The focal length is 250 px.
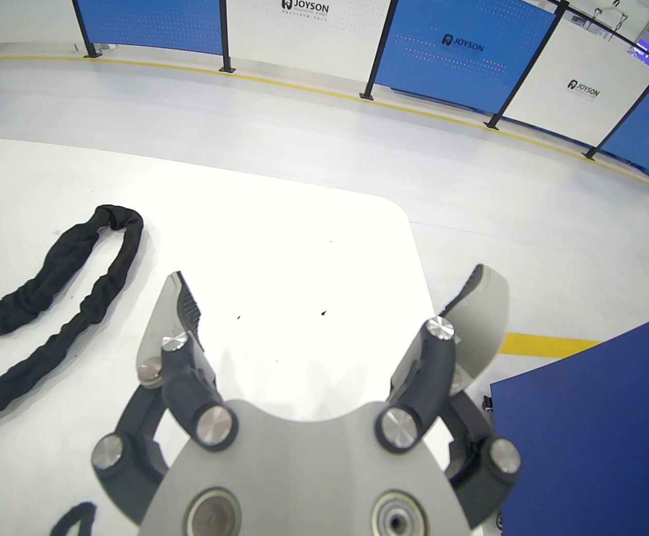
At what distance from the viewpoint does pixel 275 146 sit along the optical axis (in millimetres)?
1613

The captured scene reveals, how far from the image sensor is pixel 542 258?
144.5cm

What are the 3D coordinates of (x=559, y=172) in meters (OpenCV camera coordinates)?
(2.265, -0.909, 2.280)

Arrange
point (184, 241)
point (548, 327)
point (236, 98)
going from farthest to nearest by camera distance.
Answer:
1. point (236, 98)
2. point (548, 327)
3. point (184, 241)

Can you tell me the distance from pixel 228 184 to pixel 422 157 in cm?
190.3

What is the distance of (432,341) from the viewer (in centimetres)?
8.2

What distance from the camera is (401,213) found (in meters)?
0.416

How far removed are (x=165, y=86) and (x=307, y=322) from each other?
103.41 inches

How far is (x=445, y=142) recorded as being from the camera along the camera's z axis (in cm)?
212.9

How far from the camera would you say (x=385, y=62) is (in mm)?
2202

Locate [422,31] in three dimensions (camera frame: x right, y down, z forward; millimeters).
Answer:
(856, -2069, 1997)

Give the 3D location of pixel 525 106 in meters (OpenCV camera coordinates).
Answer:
(2.133, -1.699, 2.469)

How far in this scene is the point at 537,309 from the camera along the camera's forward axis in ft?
3.964

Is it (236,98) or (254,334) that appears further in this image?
(236,98)

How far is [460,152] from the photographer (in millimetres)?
2067

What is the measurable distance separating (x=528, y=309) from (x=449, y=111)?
234.1 cm

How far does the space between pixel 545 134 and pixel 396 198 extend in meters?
2.814

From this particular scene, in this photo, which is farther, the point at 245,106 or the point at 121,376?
the point at 245,106

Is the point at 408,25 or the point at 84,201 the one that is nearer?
the point at 84,201

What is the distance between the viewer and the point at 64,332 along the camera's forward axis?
200mm

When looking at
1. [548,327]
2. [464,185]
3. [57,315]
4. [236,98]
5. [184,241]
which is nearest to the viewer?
[57,315]

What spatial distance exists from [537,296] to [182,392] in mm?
1642

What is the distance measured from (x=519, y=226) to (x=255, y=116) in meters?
2.030
